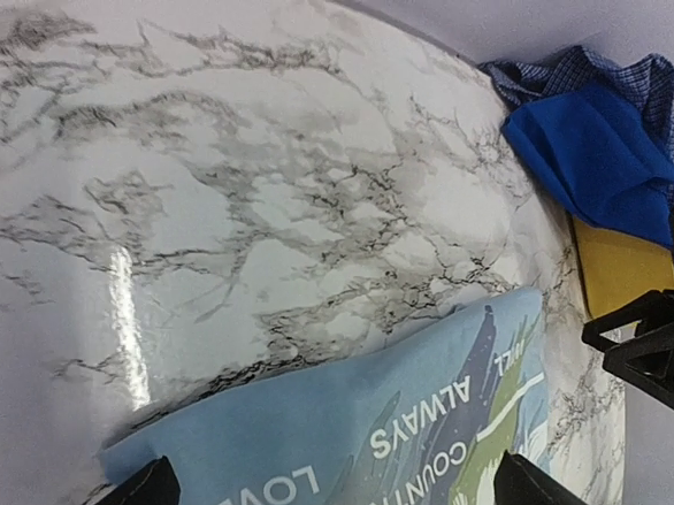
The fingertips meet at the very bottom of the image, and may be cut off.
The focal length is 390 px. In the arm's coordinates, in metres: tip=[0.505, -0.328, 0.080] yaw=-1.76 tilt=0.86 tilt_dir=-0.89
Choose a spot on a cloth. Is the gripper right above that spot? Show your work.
Cloth: pixel (584, 143)
Spot straight below the gripper: (265, 454)
Offset right in the image ≈ 0.311 m
Offset up in the image ≈ 0.225 m
Image right, in the arm's axes = (cos(yaw), sin(yaw)) = (cos(-1.76), sin(-1.76)) = (-0.188, -0.982)
Image up, in the arm's axes = (-sin(yaw), cos(yaw)) = (0.982, -0.188)
Move = offset right · image right + offset up · image up = 0.311 · (-0.188, -0.982) + 0.225 · (0.982, -0.188) = (0.162, -0.348) m
Goal = tip + move = (0.505, -0.328) + (0.162, -0.348) = (0.667, -0.676) m
Length of the move = √(0.162² + (-0.348)²) = 0.384 m
Lined up (within 0.02 m)? 0.384 ≥ 0.02, so no
